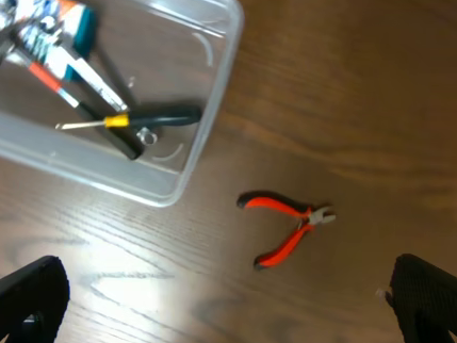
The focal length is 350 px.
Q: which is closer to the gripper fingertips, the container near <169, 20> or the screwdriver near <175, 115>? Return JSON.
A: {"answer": "screwdriver"}
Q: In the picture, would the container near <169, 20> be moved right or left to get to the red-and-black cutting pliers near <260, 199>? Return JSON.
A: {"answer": "right"}
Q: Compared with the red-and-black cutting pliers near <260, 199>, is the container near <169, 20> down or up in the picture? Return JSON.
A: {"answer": "up"}
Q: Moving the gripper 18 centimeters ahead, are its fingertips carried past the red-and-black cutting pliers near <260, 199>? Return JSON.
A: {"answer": false}
